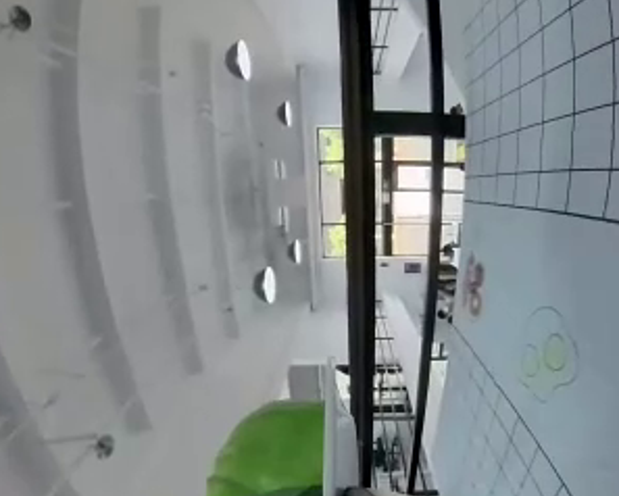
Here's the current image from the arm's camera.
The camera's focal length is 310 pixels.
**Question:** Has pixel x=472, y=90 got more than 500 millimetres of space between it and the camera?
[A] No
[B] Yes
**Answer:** [B]

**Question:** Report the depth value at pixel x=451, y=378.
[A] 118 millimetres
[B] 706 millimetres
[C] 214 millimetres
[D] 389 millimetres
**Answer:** [B]

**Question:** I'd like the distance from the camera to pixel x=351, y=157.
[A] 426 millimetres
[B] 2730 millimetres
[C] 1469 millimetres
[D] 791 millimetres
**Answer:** [D]

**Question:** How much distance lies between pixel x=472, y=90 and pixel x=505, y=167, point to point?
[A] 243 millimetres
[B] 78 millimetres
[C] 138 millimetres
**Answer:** [A]

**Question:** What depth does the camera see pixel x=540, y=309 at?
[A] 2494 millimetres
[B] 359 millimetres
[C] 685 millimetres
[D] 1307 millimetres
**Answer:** [B]

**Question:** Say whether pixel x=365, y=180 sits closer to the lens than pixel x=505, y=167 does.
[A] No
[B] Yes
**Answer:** [A]

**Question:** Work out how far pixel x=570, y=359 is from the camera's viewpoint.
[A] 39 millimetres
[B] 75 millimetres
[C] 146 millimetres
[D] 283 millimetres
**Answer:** [D]

